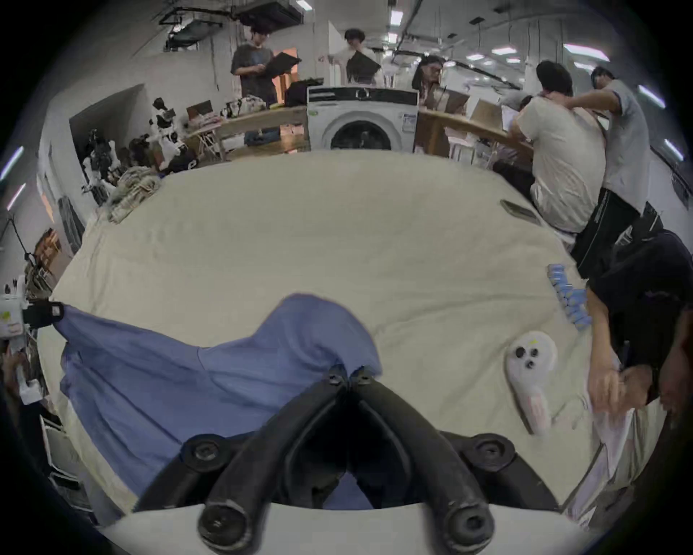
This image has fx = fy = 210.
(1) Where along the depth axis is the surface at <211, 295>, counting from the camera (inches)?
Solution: 10.3 in.
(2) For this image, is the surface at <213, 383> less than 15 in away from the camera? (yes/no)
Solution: Yes
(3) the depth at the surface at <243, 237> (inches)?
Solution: I'd estimate 13.5 in.
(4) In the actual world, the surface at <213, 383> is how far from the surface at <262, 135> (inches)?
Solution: ~79.6 in
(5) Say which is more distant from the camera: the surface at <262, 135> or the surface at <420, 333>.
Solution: It would be the surface at <262, 135>.
